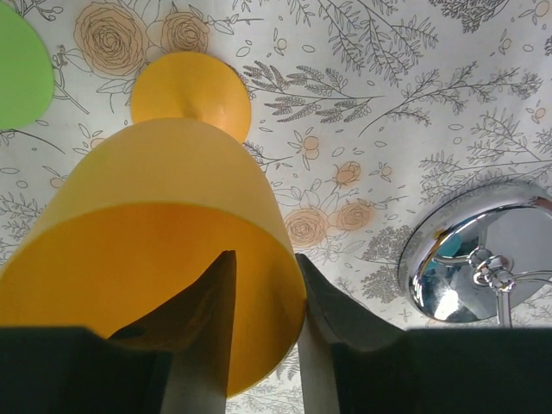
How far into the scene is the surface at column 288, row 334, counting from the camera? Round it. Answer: 11 centimetres
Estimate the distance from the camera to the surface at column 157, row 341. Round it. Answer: 7 centimetres
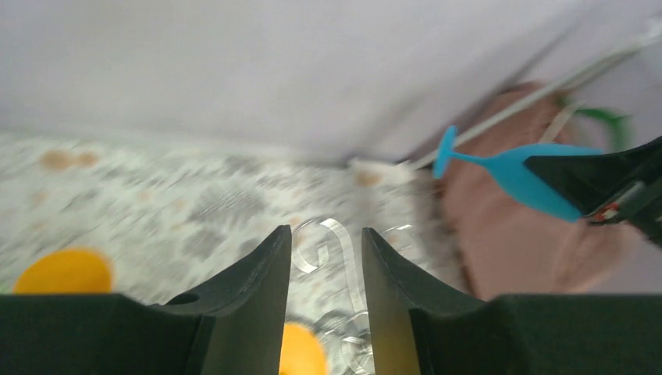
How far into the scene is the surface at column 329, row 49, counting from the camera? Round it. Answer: 52 centimetres
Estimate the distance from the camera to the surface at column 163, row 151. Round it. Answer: 63 centimetres
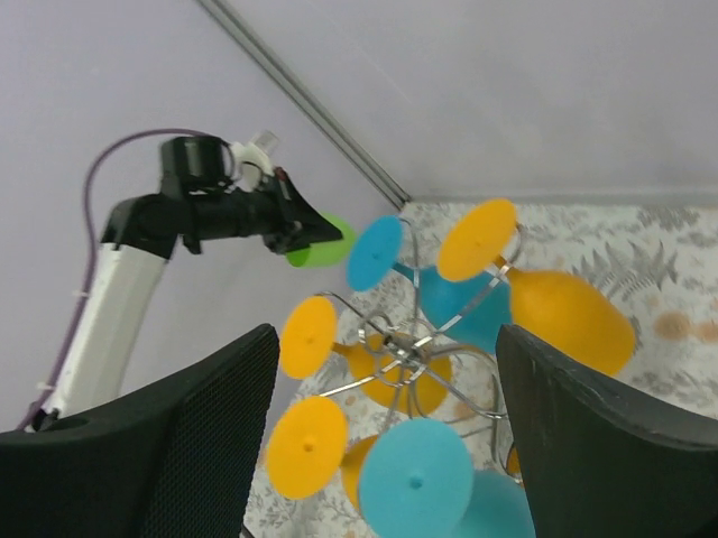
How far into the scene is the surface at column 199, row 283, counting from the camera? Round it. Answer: 87 centimetres
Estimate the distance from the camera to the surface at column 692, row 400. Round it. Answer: 50 centimetres
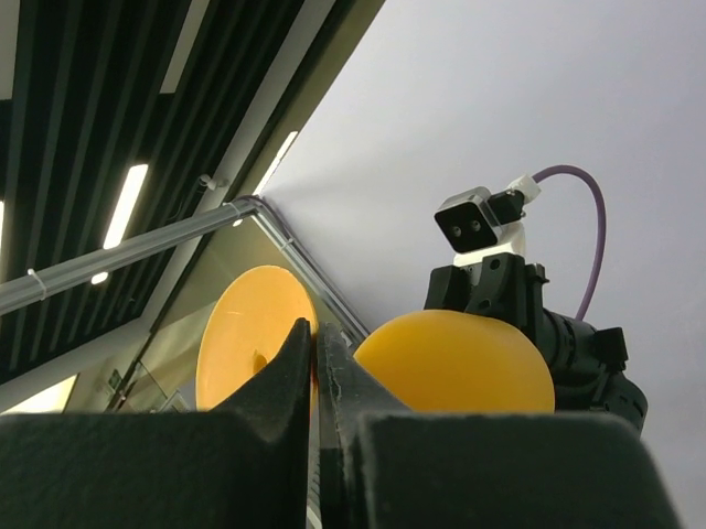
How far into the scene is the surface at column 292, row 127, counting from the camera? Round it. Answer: 284 centimetres
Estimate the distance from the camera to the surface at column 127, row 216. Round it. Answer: 279 centimetres
